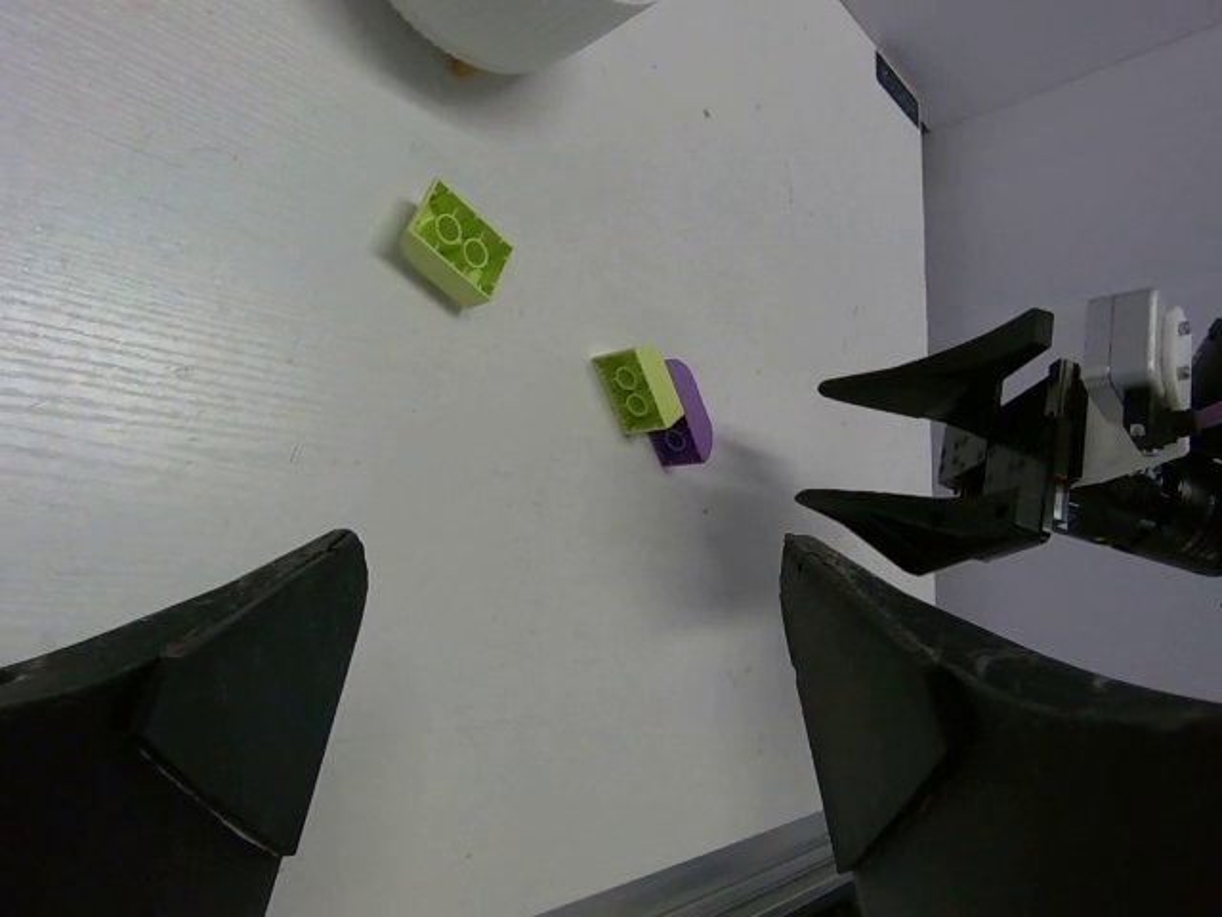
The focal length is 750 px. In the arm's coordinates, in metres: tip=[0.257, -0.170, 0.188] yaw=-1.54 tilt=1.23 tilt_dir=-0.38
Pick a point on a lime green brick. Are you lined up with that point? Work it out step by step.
Lime green brick: pixel (459, 243)
Where the gripper would land if lowered straight down: (218, 566)
Error right in the picture ≈ 0.081 m
Error up in the picture ≈ 0.143 m
Picture right, in the arm's axes = (cos(yaw), sin(yaw)) = (cos(-1.54), sin(-1.54)) = (0.031, -1.000)
Picture up, in the arm's axes = (-sin(yaw), cos(yaw)) = (1.000, 0.031)
Move = error right × picture right + error up × picture up = 0.081 × (0.031, -1.000) + 0.143 × (1.000, 0.031) = (0.146, -0.077) m
Goal = tip + move = (0.257, -0.170) + (0.146, -0.077) = (0.403, -0.247) m
Distance to move = √(0.146² + (-0.077)²) = 0.165 m
Lined up (within 0.02 m)? 0.165 ≥ 0.02, so no
